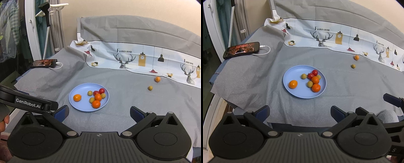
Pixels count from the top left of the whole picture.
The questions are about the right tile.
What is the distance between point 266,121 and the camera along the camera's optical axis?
308 millimetres

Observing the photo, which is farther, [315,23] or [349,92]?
[315,23]

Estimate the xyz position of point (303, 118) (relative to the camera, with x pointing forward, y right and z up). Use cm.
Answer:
(32.8, 0.7, -12.7)

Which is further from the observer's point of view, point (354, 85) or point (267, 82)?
point (354, 85)

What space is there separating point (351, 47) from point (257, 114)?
31.73 inches

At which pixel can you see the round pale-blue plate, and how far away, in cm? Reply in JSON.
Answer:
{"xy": [291, 70], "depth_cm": 44.6}

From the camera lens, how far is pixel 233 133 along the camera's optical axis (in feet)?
0.16

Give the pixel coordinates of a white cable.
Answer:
(265,53)

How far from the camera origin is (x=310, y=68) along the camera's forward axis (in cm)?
46.5

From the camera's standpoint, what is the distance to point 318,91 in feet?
1.29

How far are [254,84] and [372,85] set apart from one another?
0.60m

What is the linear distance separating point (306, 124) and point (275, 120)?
4.49 inches

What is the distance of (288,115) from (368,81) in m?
0.50

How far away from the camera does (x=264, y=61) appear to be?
35.3 cm

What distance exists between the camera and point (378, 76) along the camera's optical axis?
19.42 inches

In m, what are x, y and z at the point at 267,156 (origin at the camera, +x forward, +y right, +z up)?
(0.037, -0.018, -0.040)

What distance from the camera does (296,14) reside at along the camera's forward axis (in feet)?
1.79

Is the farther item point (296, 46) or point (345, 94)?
point (296, 46)

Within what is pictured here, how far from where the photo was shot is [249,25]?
30.31 inches
